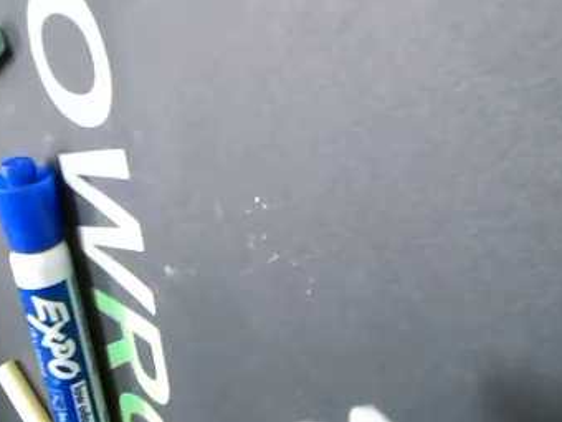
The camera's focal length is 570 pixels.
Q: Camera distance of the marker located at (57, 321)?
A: Its depth is about 7.6 in.
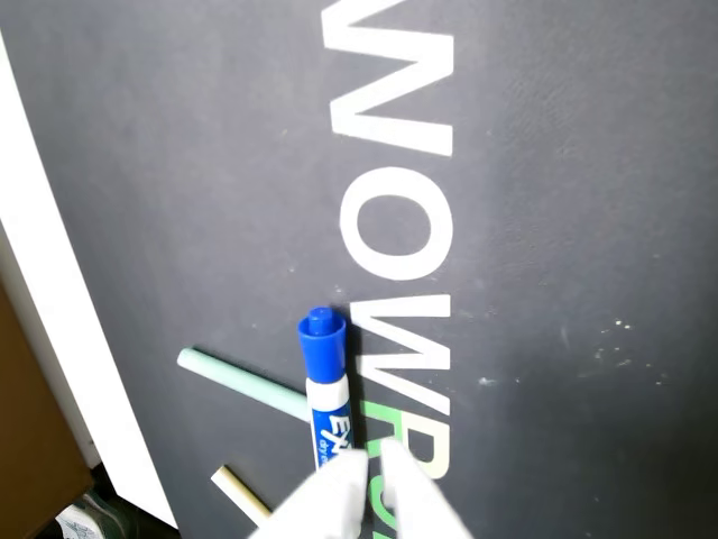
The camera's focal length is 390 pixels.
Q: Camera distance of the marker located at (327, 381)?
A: Its depth is about 5.9 in.
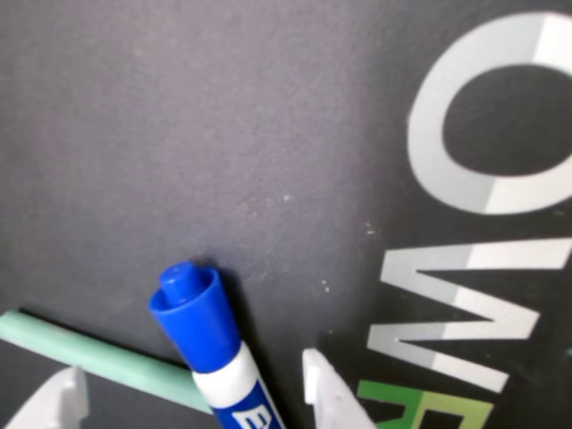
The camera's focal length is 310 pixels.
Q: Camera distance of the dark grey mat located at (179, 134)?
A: Its depth is about 2.9 in.
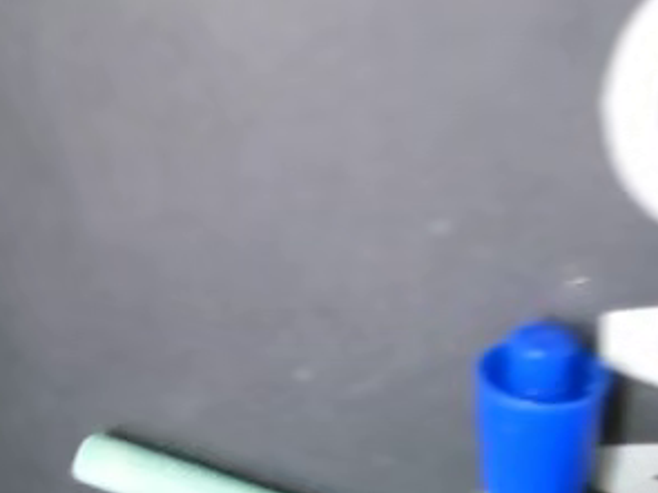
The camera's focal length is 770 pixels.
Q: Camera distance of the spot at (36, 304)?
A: Its depth is about 6.2 in.
